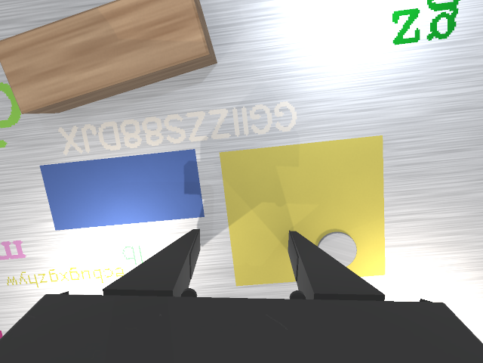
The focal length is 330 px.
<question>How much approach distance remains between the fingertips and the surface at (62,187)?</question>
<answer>0.5cm.</answer>
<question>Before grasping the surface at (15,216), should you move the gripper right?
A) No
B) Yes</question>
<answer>A) No</answer>
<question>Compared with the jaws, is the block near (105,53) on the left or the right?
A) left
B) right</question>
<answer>A) left</answer>
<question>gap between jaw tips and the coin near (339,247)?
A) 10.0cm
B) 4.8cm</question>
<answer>B) 4.8cm</answer>
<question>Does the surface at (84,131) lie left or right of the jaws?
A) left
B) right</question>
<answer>A) left</answer>
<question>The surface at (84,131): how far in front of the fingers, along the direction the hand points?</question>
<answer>0.6cm.</answer>
